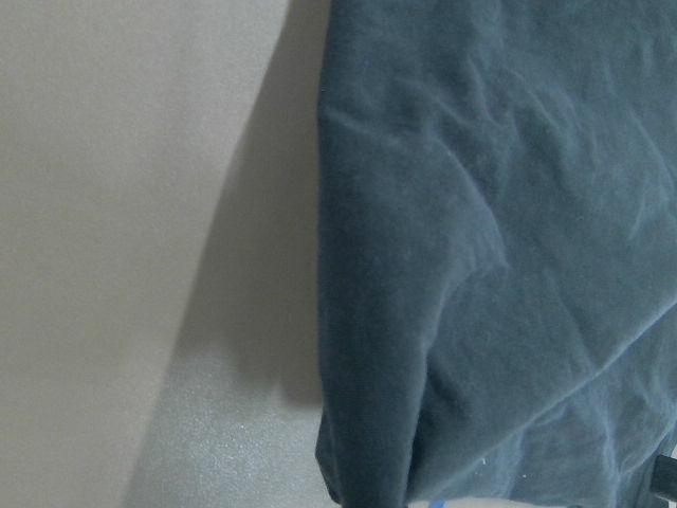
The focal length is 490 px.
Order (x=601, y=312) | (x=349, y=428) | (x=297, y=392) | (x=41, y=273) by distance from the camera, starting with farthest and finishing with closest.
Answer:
(x=601, y=312), (x=297, y=392), (x=349, y=428), (x=41, y=273)

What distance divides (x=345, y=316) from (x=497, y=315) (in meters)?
0.077

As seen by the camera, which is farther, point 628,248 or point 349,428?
point 628,248

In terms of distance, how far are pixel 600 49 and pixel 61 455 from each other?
264 mm

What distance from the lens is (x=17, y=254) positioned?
0.437ft

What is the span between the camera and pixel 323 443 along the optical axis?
0.169 metres

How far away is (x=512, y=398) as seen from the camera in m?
0.199

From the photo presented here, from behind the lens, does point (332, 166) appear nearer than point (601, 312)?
Yes

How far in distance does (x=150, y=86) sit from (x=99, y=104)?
1.5 cm

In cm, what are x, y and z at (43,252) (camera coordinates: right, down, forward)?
(-8.2, -0.1, 13.6)

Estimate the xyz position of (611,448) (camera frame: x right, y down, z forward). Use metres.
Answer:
(0.156, 0.110, 0.281)

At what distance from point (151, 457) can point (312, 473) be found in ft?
0.208

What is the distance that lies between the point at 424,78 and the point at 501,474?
0.601 ft

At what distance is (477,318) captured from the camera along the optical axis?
199 millimetres

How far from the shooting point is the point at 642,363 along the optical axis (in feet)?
0.933

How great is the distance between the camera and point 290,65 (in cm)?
15.8

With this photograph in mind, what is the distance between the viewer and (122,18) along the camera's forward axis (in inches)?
5.26

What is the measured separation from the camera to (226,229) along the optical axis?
0.159 metres

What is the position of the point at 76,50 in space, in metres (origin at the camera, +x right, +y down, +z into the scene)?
(-0.070, -0.055, 0.130)

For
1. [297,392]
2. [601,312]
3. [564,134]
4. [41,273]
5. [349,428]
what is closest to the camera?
[41,273]

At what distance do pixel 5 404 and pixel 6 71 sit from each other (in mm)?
91

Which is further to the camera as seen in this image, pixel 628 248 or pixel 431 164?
pixel 628 248

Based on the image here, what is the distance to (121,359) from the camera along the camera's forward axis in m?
0.151
